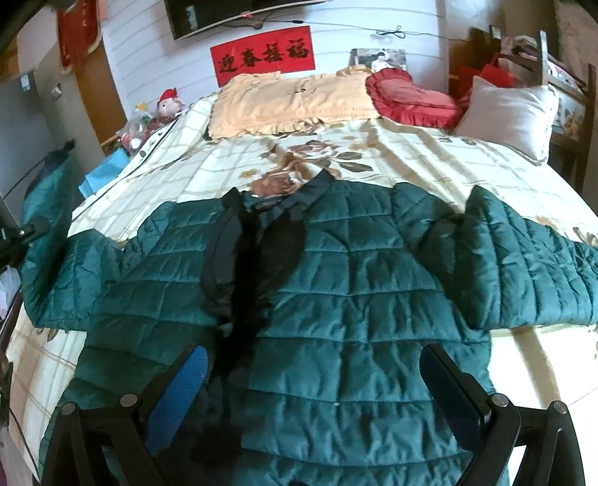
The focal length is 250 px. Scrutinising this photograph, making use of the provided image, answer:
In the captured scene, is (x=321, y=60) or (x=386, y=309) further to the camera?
(x=321, y=60)

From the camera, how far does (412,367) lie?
15.2cm

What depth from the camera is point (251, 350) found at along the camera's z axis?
18.3cm

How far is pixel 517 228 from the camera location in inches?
7.87

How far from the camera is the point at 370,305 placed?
20.3cm

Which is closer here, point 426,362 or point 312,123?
point 426,362

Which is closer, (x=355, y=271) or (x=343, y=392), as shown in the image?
(x=343, y=392)

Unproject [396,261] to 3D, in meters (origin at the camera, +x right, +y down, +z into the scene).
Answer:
(0.092, 0.016, 0.227)

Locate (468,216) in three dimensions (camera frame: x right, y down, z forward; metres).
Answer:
(0.172, -0.032, 0.216)

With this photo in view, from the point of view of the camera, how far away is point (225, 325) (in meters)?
0.203

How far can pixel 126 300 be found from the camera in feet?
0.802

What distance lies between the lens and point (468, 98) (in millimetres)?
747

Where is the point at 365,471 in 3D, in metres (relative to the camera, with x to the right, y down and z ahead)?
(0.040, 0.138, 0.103)

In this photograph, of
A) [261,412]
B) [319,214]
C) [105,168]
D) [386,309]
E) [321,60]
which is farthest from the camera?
[321,60]

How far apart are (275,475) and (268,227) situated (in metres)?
0.244

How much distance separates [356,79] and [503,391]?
3.603ft

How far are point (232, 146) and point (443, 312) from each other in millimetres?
657

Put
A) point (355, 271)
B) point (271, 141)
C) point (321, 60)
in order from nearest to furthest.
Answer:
point (355, 271) < point (271, 141) < point (321, 60)

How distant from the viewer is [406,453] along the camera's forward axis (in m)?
0.107

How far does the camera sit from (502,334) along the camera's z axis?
0.170 metres

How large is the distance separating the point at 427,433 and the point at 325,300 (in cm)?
13.8

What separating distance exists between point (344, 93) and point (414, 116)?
0.268 m

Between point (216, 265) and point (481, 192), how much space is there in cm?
30.7
